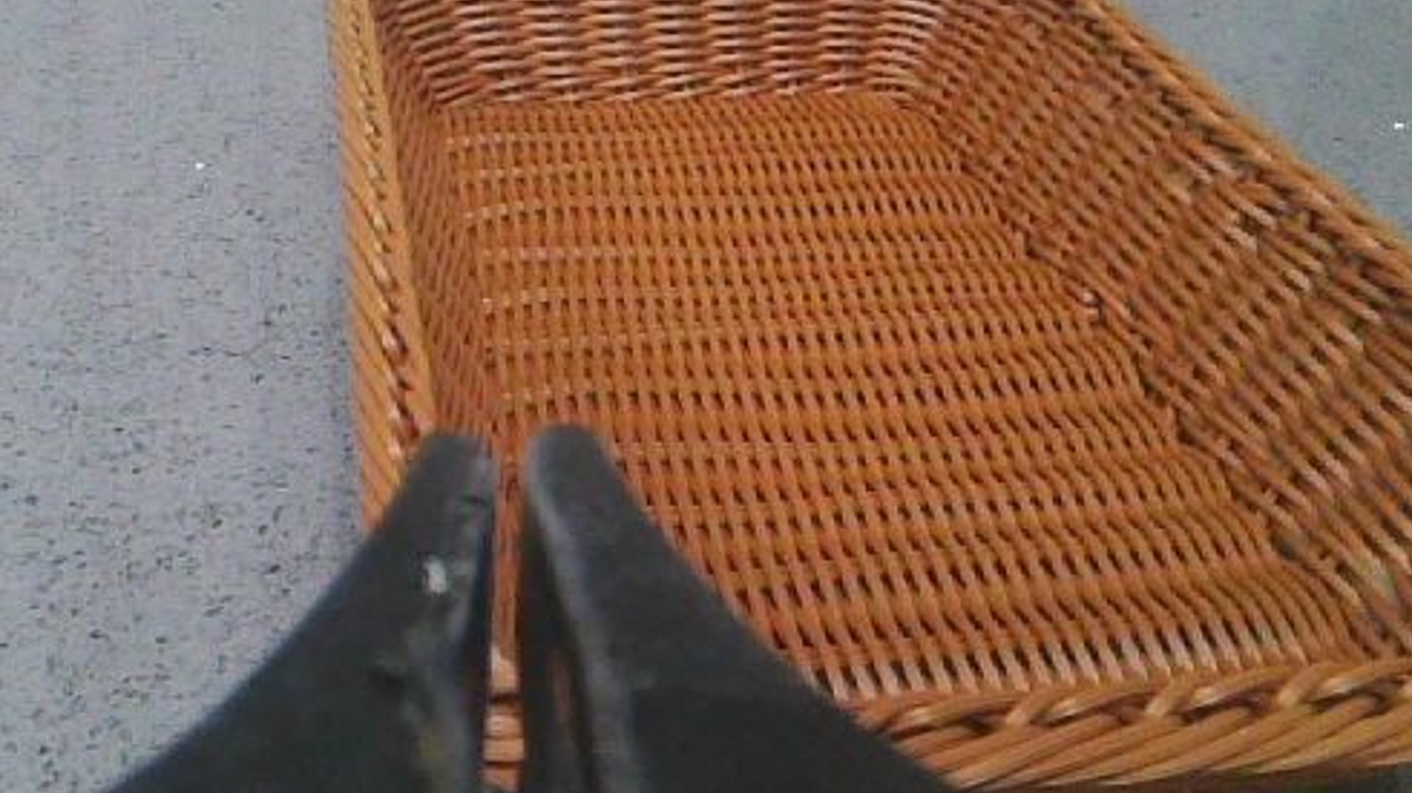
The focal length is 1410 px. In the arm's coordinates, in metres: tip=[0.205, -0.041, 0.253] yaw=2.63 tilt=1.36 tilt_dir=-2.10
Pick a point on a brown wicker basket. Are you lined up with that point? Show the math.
Brown wicker basket: at (398, 311)
Spot straight below the gripper: below the picture
Offset right in the picture ~ -0.013 m
Offset up in the picture ~ 0.149 m
Picture right, in the arm's axes = (cos(yaw), sin(yaw)) = (cos(2.63), sin(2.63)) = (-0.872, 0.490)
Picture up, in the arm's axes = (-sin(yaw), cos(yaw)) = (-0.490, -0.872)
Move = offset right * picture right + offset up * picture up = -0.013 * (-0.872, 0.490) + 0.149 * (-0.490, -0.872) = (-0.062, -0.136) m
Goal = tip + move = (0.205, -0.041) + (-0.062, -0.136) = (0.143, -0.177) m
Length of the move = sqrt((-0.062)**2 + (-0.136)**2) = 0.149 m
Lined up (within 0.02 m)? 0.149 >= 0.02, so no
